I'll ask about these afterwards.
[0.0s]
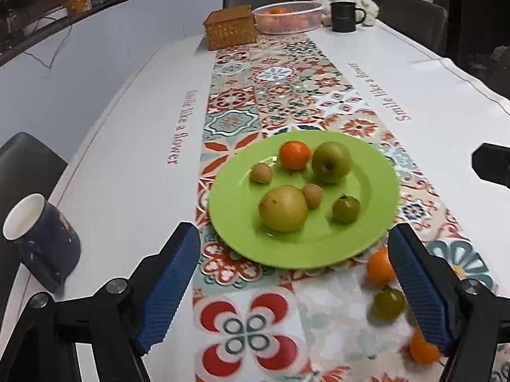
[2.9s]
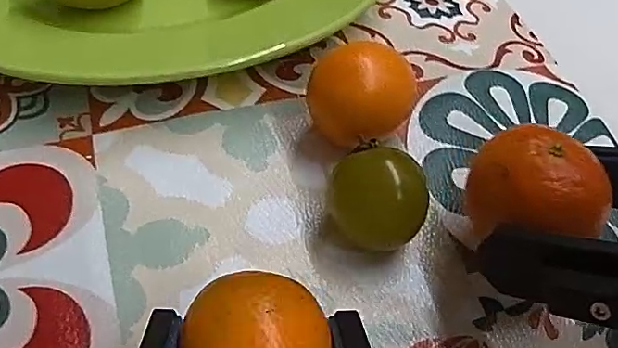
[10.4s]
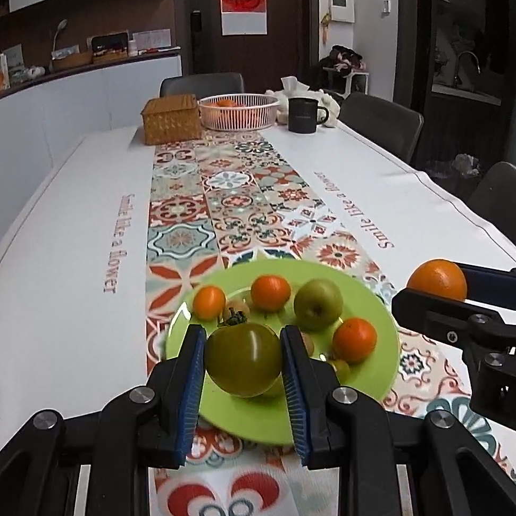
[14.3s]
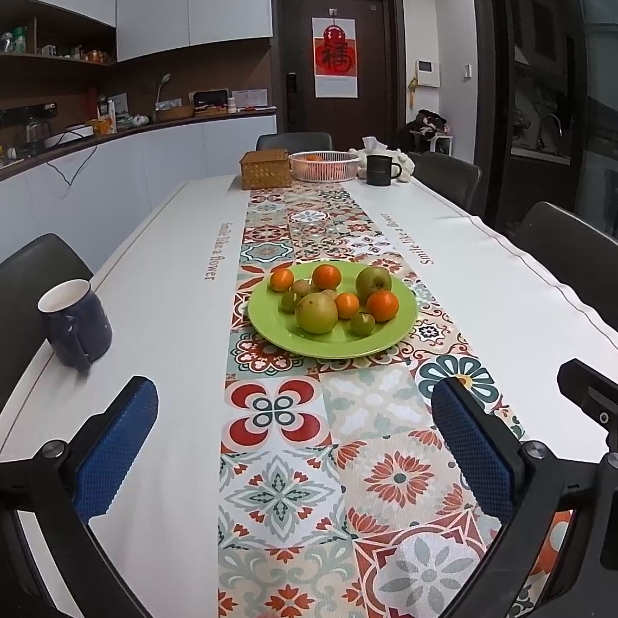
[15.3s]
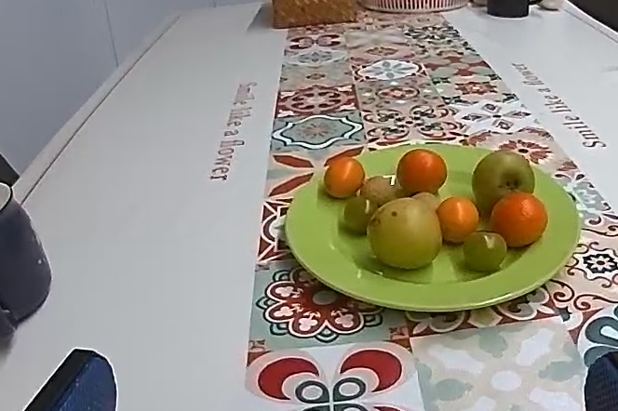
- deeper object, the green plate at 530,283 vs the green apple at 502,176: the green apple
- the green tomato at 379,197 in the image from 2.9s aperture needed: 29 millimetres
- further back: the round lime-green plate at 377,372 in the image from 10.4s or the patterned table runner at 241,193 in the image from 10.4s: the patterned table runner
